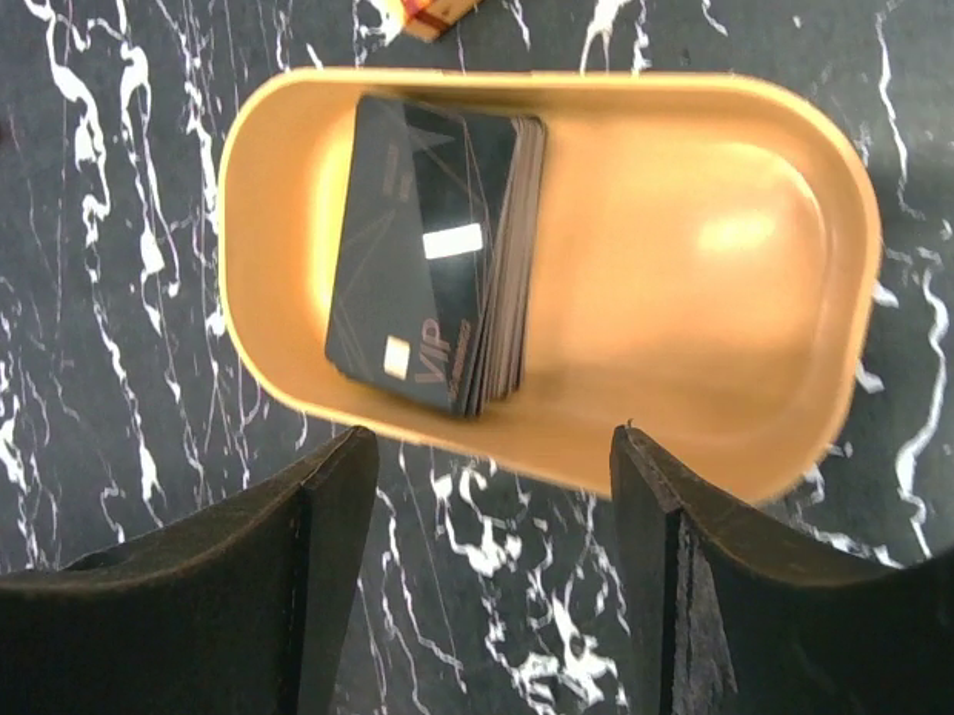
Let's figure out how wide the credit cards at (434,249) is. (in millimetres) About 61 millimetres.
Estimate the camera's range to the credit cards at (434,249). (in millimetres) About 196 millimetres.
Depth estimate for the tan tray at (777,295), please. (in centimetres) About 18.2 centimetres.
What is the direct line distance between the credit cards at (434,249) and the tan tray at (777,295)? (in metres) About 0.098 metres.
